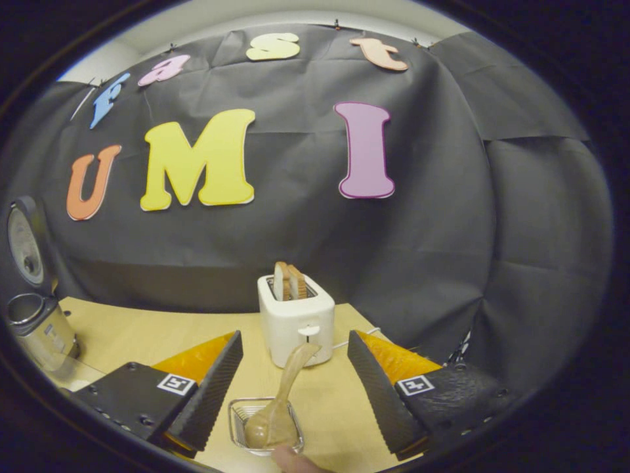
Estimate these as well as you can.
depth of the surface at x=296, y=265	52 centimetres
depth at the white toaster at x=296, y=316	30 centimetres
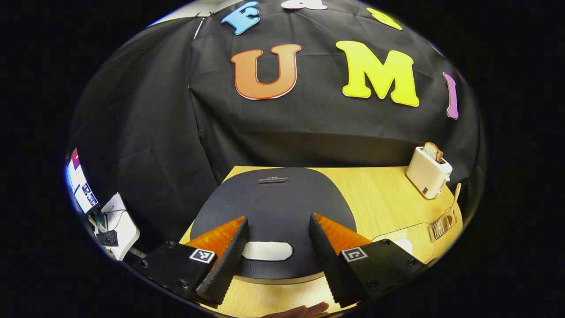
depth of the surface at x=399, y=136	41 centimetres
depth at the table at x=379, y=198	38 centimetres
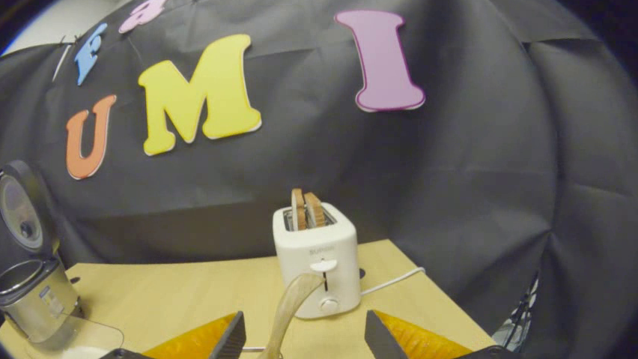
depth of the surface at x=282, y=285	43 centimetres
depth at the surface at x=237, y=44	49 centimetres
